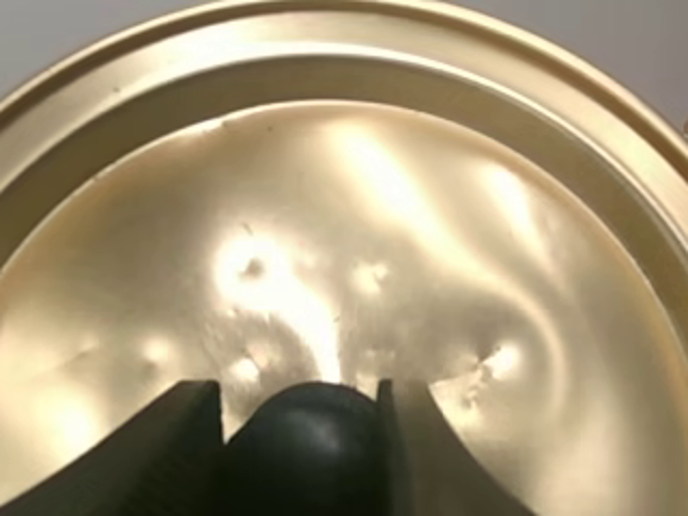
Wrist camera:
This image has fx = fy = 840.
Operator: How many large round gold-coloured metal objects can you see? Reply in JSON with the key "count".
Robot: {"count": 1}
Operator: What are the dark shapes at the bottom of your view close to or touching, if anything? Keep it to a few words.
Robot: A dented, shiny metal surface
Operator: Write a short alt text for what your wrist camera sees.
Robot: Dented round metal object with a raised rim
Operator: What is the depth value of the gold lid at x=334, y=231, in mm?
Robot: 150
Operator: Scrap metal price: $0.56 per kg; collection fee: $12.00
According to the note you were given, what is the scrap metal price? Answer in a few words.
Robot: $0.56 per kg
